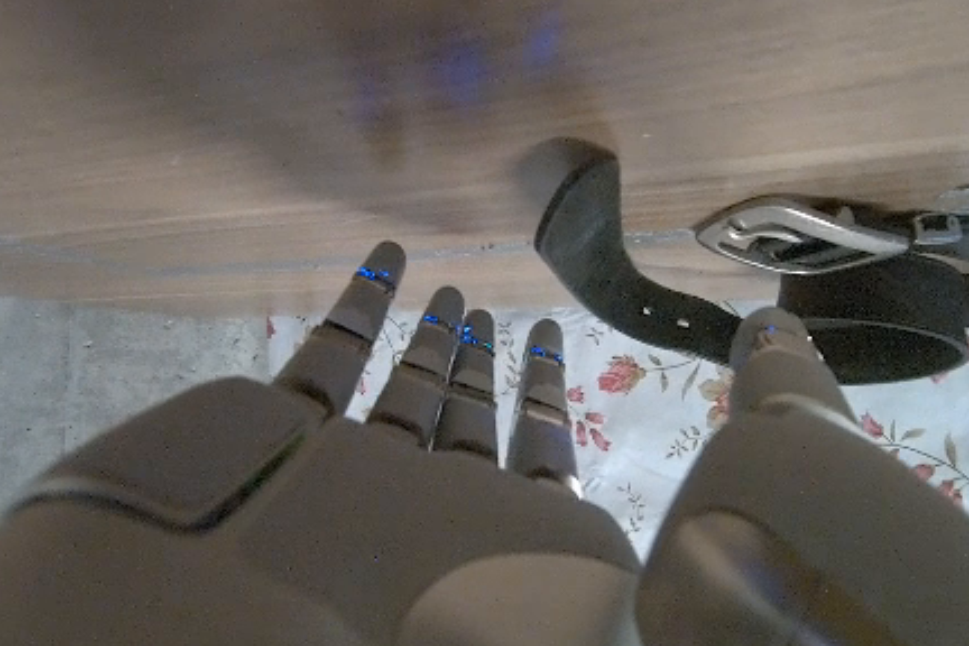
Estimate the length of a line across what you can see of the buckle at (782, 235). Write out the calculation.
Physical span ≈ 7.3 cm
Endpoints: (704, 222), (896, 255)
Apparent span = √((896 - 704)² + (255 - 222)²) = 195 px
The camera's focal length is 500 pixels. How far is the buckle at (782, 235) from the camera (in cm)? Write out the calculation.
Distance from the camera = focal length · physical span / apparent span = 500 · 7.3 / 195 = 18.7 cm
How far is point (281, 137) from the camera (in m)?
0.137
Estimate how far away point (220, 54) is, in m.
0.101
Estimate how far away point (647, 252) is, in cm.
26.9
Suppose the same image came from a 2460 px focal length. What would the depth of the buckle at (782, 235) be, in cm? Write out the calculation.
Distance from the camera = focal length · physical span / apparent span = 2460 · 7.3 / 195 = 92.1 cm
